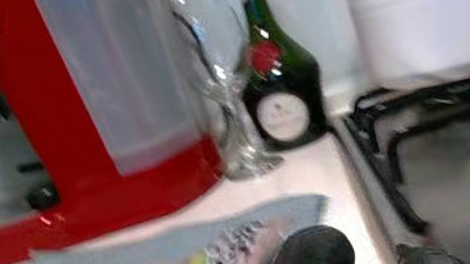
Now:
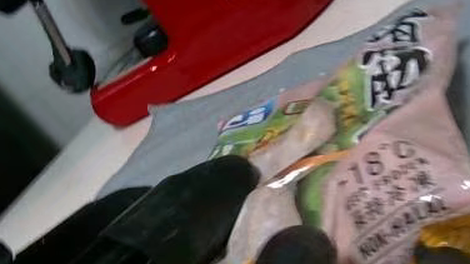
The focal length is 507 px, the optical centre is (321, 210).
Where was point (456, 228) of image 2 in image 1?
out of view
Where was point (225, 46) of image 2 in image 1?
[112, 212]
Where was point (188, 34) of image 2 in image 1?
[80, 197]
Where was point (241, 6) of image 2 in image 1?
[133, 183]
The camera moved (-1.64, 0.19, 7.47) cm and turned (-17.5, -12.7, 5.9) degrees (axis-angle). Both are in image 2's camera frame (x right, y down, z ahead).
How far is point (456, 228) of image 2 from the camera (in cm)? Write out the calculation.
In image 1: out of view, so can't triangulate
Depth ≈ 11.2 cm
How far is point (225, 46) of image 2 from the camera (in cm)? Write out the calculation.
In image 1: (112, 212)
Lens distortion: small
With the camera's turn undone = (112, 212) rotated by (17.5, 12.7, -5.9) degrees = (223, 73)
Shift in y = 73 - 46 = 27 px
Pixels from centre = 73 - 210 = -137 px
Depth = (focal length · move down - pixels from centre · move ahead) / shift = (507 · 0.19 - (-137) · 7.47) / 27 = (96.33 - (-1023.39)) / 27 = 1119.72 / 27 = 41.5 cm
